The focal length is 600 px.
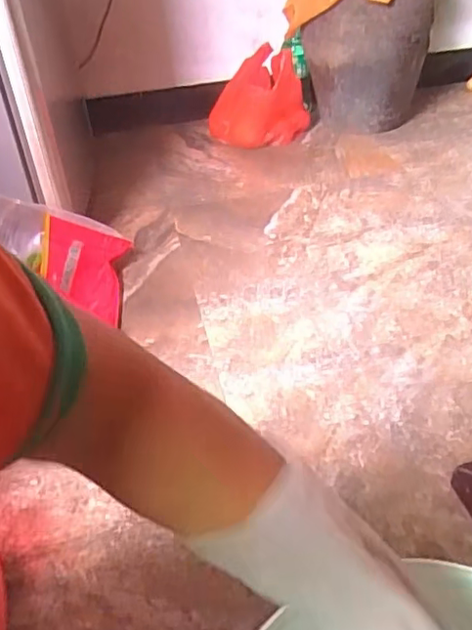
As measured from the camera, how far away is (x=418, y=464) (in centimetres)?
79.2

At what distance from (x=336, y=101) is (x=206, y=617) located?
4.497 ft

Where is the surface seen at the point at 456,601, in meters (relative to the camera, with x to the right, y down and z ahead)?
(0.144, 0.185, 0.407)

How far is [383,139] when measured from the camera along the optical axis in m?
1.644

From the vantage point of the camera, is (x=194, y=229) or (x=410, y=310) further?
(x=194, y=229)

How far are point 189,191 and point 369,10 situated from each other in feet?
2.041

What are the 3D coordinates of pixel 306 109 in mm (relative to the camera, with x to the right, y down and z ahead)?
(209, -609, 1735)

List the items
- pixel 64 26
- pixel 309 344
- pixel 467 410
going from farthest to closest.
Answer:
pixel 64 26, pixel 309 344, pixel 467 410

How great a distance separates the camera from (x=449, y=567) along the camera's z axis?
1.331 feet

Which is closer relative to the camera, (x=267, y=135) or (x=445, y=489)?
(x=445, y=489)

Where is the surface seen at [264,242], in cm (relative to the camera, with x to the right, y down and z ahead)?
(6.0, -15.3, 125.4)

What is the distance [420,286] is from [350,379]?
27.6 centimetres

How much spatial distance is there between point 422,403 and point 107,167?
1103 millimetres

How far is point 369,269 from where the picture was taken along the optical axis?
114.2cm

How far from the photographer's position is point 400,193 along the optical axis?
137.7 centimetres

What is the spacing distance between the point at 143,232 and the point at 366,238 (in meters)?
0.492

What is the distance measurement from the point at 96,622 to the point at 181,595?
0.090 metres

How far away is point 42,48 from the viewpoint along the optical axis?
1401 millimetres

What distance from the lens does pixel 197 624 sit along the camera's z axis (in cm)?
64.6

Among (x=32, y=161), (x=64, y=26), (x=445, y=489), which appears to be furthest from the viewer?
(x=64, y=26)

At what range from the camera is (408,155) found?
1549 mm

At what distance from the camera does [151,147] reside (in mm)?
1637

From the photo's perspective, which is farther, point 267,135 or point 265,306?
point 267,135
